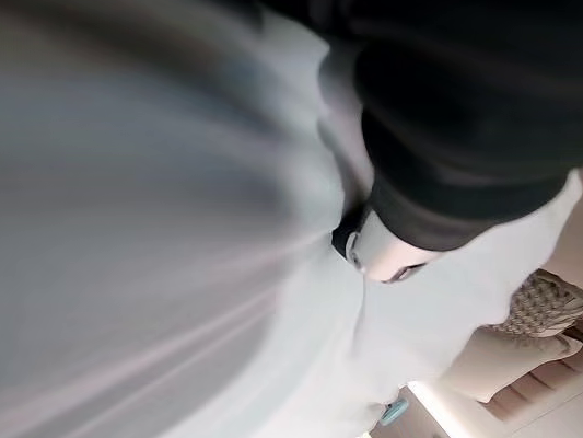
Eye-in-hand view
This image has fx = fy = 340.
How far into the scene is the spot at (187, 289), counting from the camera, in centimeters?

About 9.2cm.

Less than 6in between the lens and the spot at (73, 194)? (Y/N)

Y.

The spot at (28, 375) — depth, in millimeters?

About 78mm.

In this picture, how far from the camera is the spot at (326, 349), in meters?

About 0.137m.

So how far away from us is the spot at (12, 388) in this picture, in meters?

About 0.077m.

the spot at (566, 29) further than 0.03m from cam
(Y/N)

Y.

